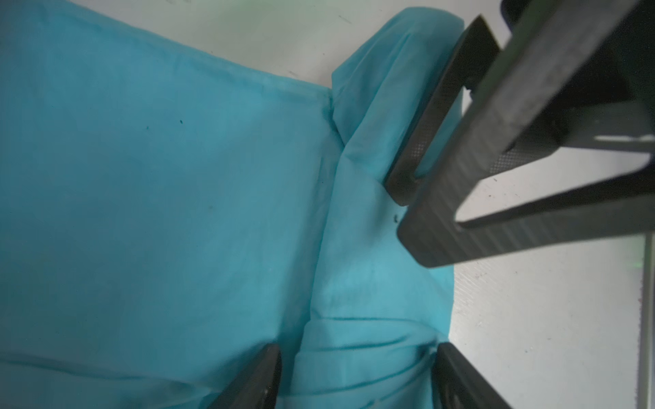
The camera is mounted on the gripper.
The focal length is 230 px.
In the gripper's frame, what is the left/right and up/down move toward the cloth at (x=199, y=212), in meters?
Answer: Aligning the claw with the cloth at (x=199, y=212) in the end effector's frame takes 0.077 m to the left and 0.032 m up.
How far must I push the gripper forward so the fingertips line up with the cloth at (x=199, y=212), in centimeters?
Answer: 4.9 cm.
